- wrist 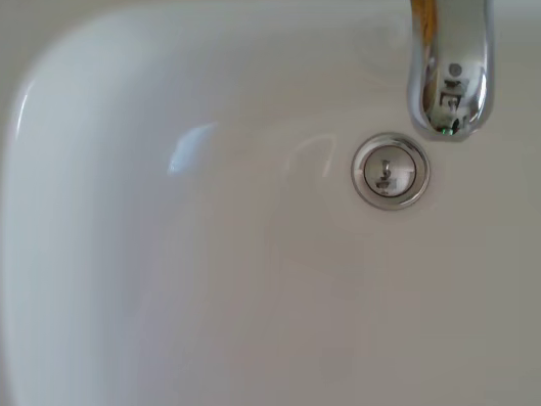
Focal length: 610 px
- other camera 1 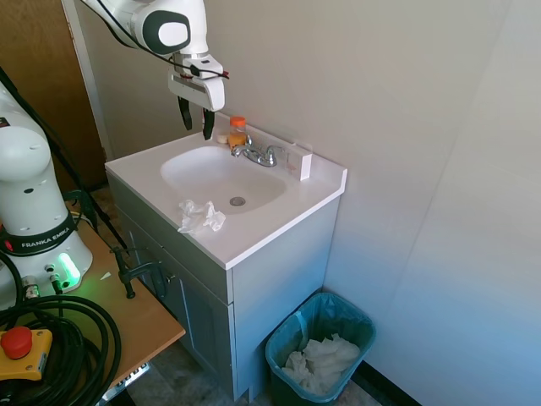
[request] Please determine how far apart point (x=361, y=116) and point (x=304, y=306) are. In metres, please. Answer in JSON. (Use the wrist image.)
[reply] {"value_m": 0.129}
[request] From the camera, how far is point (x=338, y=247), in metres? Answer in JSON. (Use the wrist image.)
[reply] {"value_m": 0.396}
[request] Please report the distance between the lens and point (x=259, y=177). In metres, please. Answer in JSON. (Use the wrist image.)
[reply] {"value_m": 0.403}
